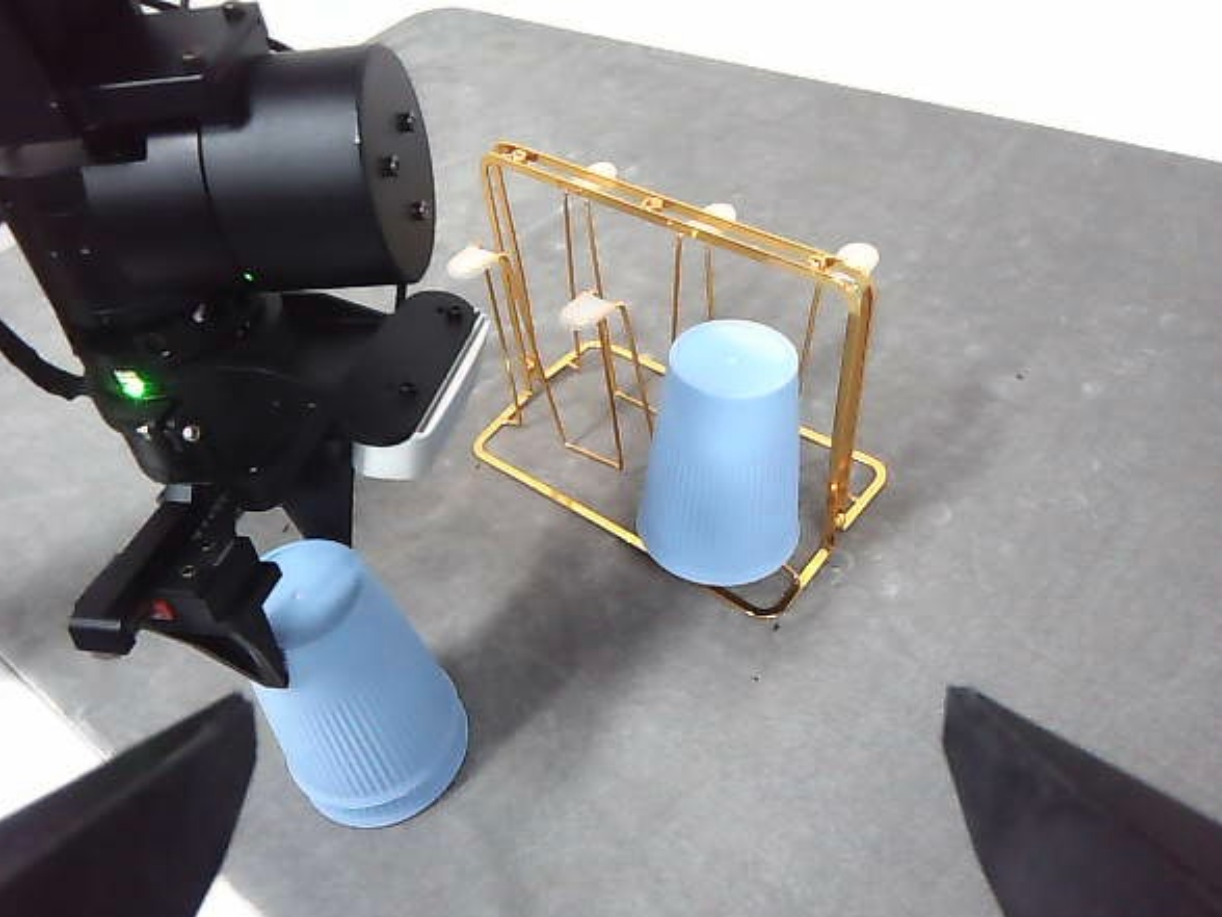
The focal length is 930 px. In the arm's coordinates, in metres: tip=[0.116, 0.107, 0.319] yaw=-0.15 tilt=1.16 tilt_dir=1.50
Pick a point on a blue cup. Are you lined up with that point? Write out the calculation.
Blue cup: pixel (366, 722)
Spot straight below the gripper: below the image
Error right in the image: about -0.134 m
Error up in the image: about 0.141 m
Image right, in the arm's axes = (cos(yaw), sin(yaw)) = (cos(-0.15), sin(-0.15)) = (0.989, -0.149)
Image up, in the arm's axes = (-sin(yaw), cos(yaw)) = (0.149, 0.989)
Move = error right * image right + error up * image up = -0.134 * (0.989, -0.149) + 0.141 * (0.149, 0.989) = (-0.112, 0.159) m
Goal = tip + move = (0.116, 0.107) + (-0.112, 0.159) = (0.004, 0.266) m
Distance to move = sqrt((-0.112)^2 + 0.159^2) = 0.194 m
Lined up (within 0.02 m)? 0.194 >= 0.02, so no
